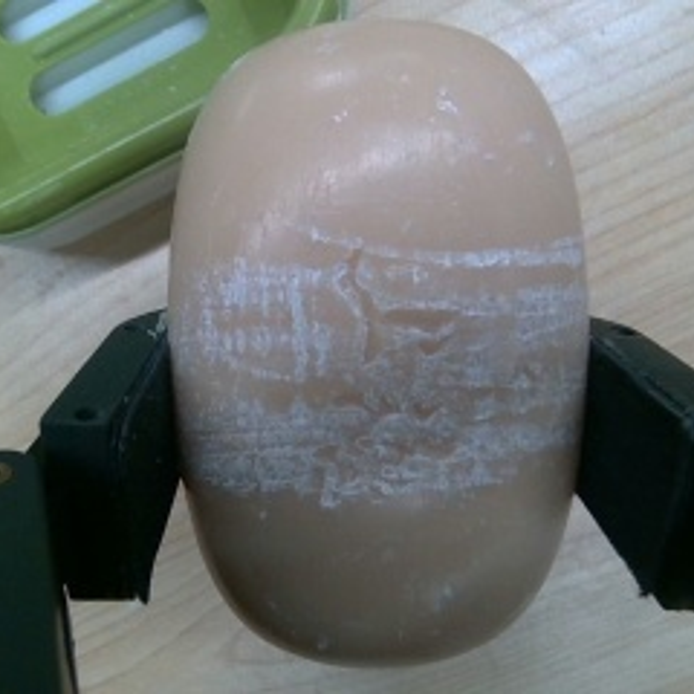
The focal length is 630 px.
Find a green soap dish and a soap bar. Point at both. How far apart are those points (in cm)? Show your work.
Green soap dish: pixel (24, 102), depth ≈ 14.0 cm
Soap bar: pixel (380, 284), depth ≈ 6.5 cm
Difference across the image ≈ 8.6 cm
Depth difference = 14.0 - 6.5 = 7.5 cm
Total distance = √(difference across the image² + depth difference²) = √(8.6² + 7.5²) = 11.4 cm
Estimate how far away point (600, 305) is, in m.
0.14
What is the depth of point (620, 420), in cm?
7.6
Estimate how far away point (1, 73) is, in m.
0.14
